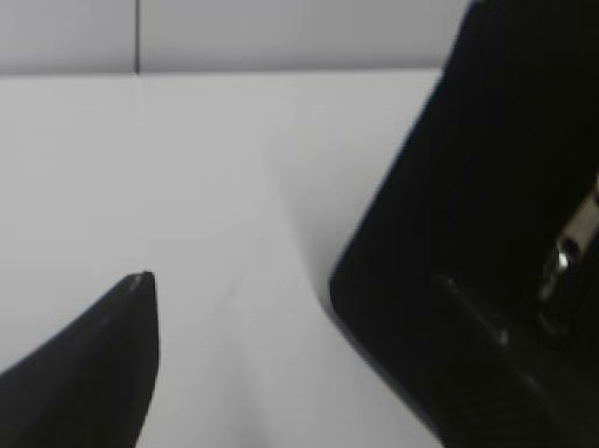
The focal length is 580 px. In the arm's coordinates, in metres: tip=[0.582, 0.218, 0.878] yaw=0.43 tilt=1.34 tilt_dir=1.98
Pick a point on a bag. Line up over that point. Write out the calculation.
Bag: pixel (492, 284)
Spot straight below the gripper: below the picture
Error right in the picture ≈ 0.073 m
Error up in the picture ≈ 0.059 m
Picture right, in the arm's axes = (cos(yaw), sin(yaw)) = (cos(0.43), sin(0.43)) = (0.909, 0.417)
Picture up, in the arm's axes = (-sin(yaw), cos(yaw)) = (-0.417, 0.909)
Move = error right × picture right + error up × picture up = 0.073 × (0.909, 0.417) + 0.059 × (-0.417, 0.909) = (0.042, 0.084) m
Goal = tip + move = (0.582, 0.218) + (0.042, 0.084) = (0.624, 0.302) m
Length of the move = √(0.042² + 0.084²) = 0.094 m
Lined up to begin with (within 0.02 m)? 0.094 ≥ 0.02, so no
